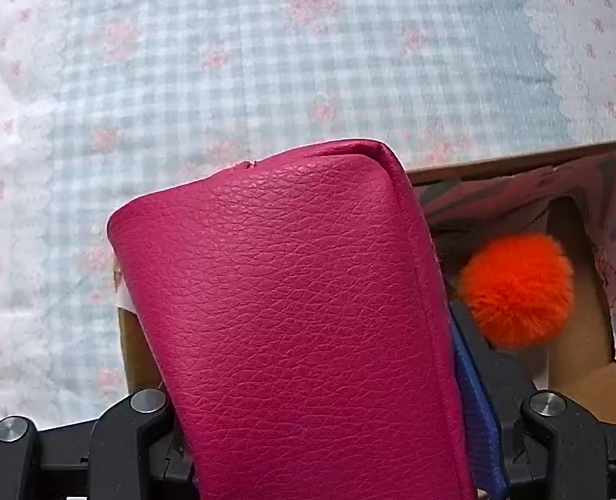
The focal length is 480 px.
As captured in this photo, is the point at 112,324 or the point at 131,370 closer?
the point at 131,370

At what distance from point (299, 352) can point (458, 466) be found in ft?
0.124

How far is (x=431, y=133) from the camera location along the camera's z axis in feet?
1.146

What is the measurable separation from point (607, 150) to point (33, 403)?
0.436m

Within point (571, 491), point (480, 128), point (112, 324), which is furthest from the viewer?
point (480, 128)

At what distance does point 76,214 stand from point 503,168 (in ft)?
0.985

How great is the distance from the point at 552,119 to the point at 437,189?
17.9 centimetres

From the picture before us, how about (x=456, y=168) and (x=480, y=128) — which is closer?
(x=456, y=168)

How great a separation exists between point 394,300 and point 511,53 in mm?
364

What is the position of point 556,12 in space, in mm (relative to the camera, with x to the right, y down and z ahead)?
(233, -220, 368)

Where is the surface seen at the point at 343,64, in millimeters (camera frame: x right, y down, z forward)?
(27, -146, 359)

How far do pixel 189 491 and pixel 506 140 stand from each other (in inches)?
13.84

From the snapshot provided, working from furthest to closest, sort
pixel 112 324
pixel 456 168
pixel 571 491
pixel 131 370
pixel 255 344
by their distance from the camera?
pixel 112 324 > pixel 456 168 > pixel 131 370 > pixel 255 344 > pixel 571 491

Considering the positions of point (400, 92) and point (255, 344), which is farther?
point (400, 92)

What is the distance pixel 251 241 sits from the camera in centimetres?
8.7

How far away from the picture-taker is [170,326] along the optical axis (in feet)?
0.274

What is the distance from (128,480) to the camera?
0.064m

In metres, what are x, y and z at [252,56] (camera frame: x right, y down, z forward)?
(-0.046, -0.153, 0.361)

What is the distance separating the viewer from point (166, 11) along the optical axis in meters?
0.369

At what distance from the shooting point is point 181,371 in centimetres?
8.1

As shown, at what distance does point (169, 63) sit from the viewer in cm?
35.9

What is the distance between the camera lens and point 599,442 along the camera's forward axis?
65 mm

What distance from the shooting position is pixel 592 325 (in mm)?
314
